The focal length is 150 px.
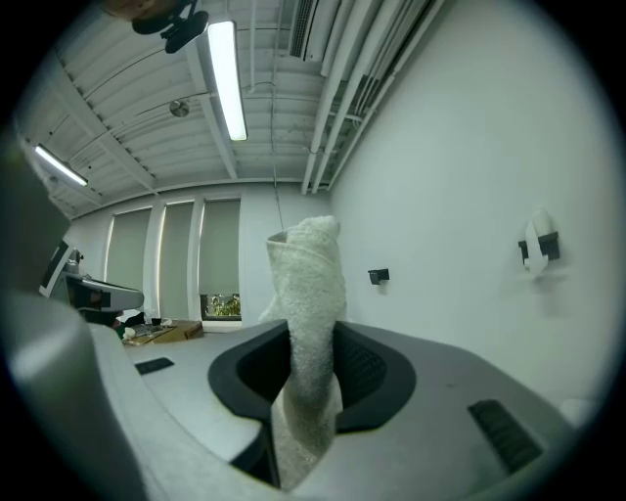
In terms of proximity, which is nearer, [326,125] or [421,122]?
[421,122]

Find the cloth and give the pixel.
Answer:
(309,285)

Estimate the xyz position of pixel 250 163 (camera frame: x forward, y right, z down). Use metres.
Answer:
(2.241, -1.027, -1.332)

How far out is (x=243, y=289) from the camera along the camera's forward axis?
211.0 centimetres

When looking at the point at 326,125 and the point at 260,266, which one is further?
the point at 260,266

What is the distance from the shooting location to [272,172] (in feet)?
7.993

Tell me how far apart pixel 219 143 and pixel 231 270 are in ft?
6.079

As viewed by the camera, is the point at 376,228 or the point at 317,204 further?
the point at 317,204

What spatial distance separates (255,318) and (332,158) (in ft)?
9.495

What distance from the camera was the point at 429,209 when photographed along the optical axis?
824 mm

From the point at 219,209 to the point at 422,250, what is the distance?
2.909m

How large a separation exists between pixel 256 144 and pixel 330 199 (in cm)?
156.3

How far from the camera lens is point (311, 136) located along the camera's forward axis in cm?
186.7

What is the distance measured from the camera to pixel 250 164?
89.07 inches

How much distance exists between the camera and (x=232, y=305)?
223.7 centimetres

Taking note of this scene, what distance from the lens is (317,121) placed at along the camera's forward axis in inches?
52.62

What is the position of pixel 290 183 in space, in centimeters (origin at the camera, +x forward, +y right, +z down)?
(269.9, -40.7, -112.3)

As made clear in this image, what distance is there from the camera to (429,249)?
2.755 feet
